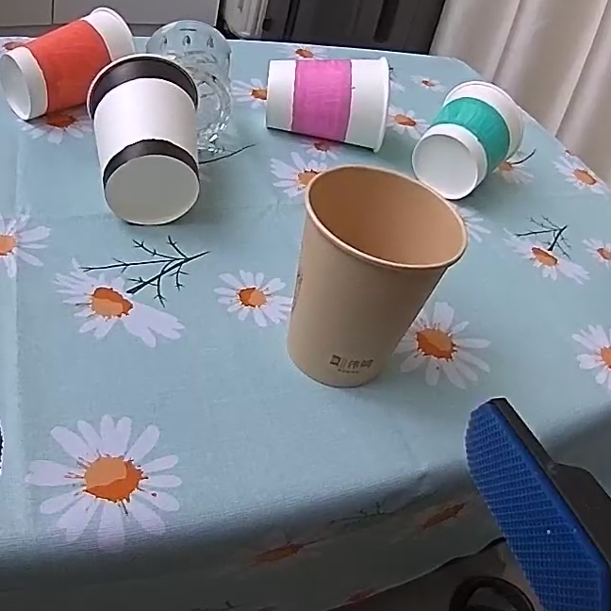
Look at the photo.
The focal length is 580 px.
Keeping the pink-sleeved cup near x=327, y=103 where it is, which way must the black-banded white cup near x=143, y=153 be moved to reach it, right or left?
right
If the brown paper cup near x=370, y=287 stays put, which way does the teal-sleeved cup near x=469, y=139 go to reach it, right or left?
left
In camera-relative terms, what left/right, up/down and forward/back movement carries the red-sleeved cup near x=66, y=74 to the position of the brown paper cup near x=370, y=287?
177 mm to the right, 141 mm down and 179 mm back
